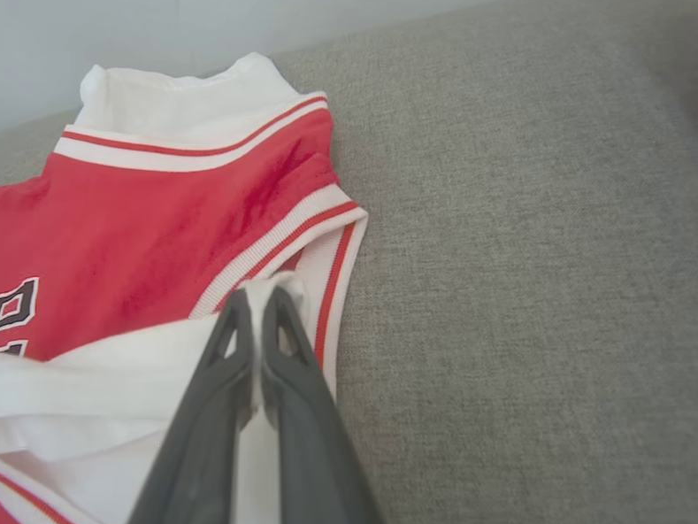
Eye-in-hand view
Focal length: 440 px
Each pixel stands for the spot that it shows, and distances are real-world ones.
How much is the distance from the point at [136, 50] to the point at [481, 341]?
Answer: 43.7 centimeters
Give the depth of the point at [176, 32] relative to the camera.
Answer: 40.3 centimeters
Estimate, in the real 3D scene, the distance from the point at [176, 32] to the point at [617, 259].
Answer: 41.5 centimeters
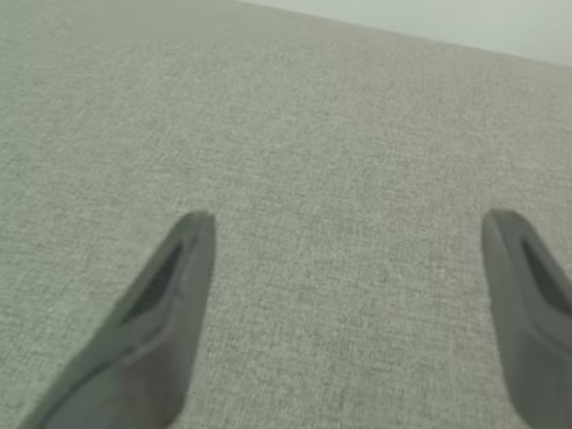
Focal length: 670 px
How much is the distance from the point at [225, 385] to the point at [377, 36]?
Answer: 31.0 centimeters
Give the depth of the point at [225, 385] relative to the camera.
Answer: 20.7 centimeters
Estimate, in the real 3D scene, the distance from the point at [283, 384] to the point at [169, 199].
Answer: 9.8 centimeters
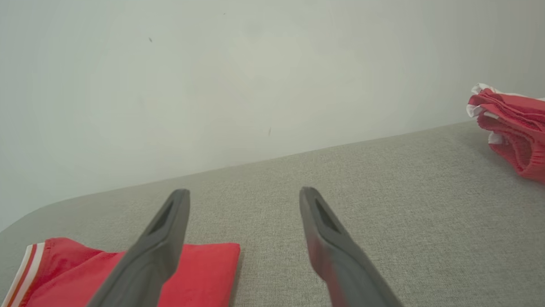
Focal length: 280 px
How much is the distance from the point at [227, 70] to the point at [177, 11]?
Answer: 14.0 centimeters
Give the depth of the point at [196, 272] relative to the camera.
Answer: 21.3 centimeters
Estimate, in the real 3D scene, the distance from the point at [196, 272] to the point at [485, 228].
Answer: 23.6 centimeters
